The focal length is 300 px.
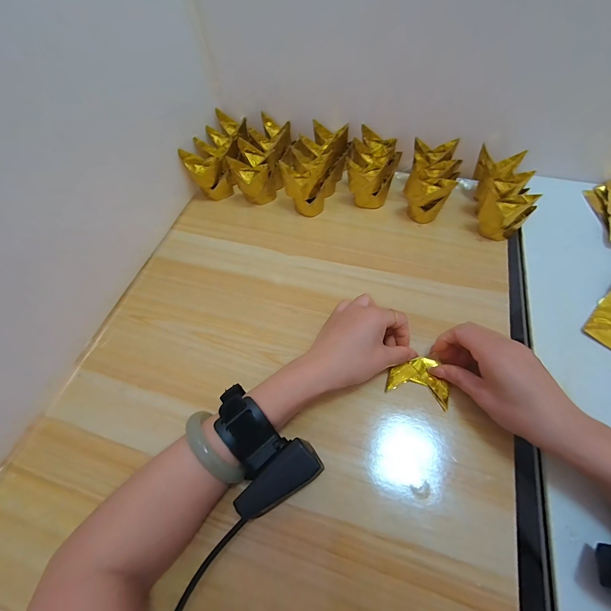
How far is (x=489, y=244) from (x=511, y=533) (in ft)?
1.019

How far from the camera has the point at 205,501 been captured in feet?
0.769

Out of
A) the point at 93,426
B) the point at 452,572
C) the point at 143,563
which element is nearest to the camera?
the point at 143,563

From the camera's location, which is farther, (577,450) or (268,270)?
(268,270)

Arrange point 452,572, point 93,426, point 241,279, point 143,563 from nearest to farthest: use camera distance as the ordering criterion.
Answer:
point 143,563
point 452,572
point 93,426
point 241,279

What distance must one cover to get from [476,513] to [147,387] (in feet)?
1.075

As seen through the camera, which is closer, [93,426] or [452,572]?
[452,572]

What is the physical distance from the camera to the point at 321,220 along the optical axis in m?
0.437

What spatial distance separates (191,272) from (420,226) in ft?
1.031

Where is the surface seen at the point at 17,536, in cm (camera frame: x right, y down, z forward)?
(-24.3, 19.4, 27.0)

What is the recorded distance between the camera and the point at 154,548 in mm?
209

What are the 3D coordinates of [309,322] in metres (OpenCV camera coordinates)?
(0.004, 0.018, 0.350)

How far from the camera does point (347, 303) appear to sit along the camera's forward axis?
0.336 m

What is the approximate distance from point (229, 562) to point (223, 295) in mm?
257

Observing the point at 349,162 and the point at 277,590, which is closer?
the point at 277,590

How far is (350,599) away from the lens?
228mm

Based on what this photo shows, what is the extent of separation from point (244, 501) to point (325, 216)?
354 millimetres

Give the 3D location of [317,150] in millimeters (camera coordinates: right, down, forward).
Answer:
(18, -231, 448)

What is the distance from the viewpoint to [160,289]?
0.391 meters

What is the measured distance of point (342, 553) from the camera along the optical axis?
0.793 ft

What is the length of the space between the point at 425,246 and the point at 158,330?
347 millimetres

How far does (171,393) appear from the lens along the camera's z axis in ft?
1.044

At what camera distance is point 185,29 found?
442 mm
